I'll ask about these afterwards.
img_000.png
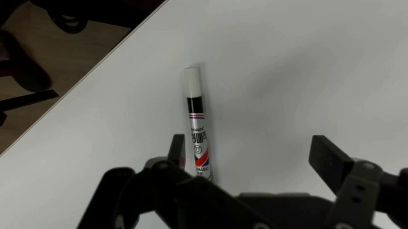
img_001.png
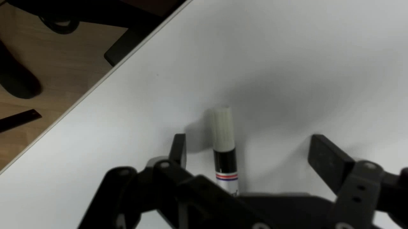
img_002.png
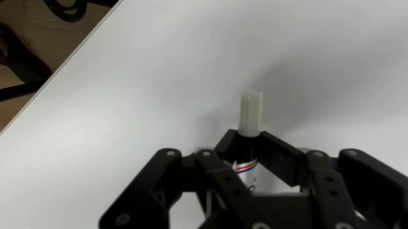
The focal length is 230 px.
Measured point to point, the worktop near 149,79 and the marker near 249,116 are 9cm apart.
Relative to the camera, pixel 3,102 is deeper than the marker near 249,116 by 92cm.
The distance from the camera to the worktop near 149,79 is 19cm.
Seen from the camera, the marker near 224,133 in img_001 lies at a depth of 15cm.
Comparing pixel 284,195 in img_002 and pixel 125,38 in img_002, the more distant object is pixel 125,38 in img_002.
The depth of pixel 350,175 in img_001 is 10cm.
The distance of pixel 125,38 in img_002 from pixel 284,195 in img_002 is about 15cm.
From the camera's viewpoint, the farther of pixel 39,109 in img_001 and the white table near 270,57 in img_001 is pixel 39,109 in img_001.
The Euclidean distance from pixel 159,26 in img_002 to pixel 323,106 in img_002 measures 14cm.
